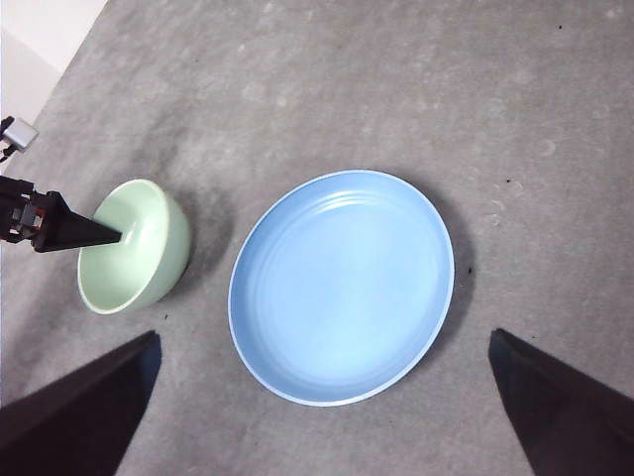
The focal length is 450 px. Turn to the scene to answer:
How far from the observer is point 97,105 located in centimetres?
69.4

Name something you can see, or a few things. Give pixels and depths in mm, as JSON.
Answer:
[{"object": "green bowl", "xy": [134, 249], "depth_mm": 501}, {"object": "blue plate", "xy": [342, 288], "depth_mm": 377}]

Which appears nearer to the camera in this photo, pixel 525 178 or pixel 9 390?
pixel 525 178

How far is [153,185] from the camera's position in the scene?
0.457 m

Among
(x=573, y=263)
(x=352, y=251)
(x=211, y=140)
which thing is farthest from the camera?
(x=211, y=140)

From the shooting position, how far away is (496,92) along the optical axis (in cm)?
39.7

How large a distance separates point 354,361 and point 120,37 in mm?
705

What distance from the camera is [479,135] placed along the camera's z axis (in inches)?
15.23

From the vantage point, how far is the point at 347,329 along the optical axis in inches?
14.11

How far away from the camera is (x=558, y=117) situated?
0.363 m

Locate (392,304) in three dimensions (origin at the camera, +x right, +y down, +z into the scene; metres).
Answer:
(0.054, 0.054, 0.352)

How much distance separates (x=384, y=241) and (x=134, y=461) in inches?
11.67

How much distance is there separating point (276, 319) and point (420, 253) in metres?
0.135

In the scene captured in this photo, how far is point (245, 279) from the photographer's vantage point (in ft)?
1.319

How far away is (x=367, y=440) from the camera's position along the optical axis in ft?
1.065

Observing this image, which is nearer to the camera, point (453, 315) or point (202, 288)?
point (453, 315)

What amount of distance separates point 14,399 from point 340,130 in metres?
0.469

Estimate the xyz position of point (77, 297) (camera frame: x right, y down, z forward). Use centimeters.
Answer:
(-28.9, 7.1, 52.6)
